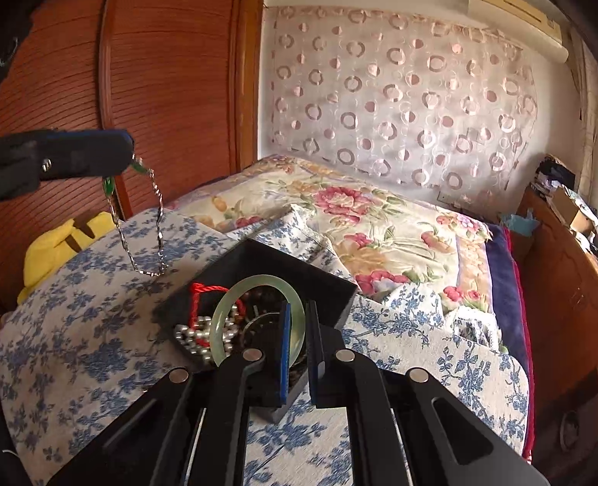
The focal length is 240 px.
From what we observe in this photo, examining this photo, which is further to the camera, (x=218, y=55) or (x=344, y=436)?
(x=218, y=55)

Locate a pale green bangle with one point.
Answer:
(252, 318)

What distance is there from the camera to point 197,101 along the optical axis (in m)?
0.900

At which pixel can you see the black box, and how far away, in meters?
(260, 298), 0.241 meters

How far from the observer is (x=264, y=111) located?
6.646 ft

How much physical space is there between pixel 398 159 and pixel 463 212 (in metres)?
0.703

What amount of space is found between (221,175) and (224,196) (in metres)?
0.391

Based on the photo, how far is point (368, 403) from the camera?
0.054m

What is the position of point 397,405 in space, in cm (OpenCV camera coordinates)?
(3.4, 5.5, 6.2)

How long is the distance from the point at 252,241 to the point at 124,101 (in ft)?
2.835

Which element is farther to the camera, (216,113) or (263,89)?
(263,89)

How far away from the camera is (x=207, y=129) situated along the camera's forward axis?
3.380 feet

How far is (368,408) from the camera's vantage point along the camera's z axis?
0.052 metres

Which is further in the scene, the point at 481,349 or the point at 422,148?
the point at 422,148

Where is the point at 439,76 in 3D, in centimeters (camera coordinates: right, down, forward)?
(103.6, -124.1, 119.7)

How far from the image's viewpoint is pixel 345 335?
220 mm

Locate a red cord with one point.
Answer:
[195,304]

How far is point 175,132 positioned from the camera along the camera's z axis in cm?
87.0

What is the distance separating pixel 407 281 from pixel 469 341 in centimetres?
48.4

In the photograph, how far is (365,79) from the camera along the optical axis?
148.6cm
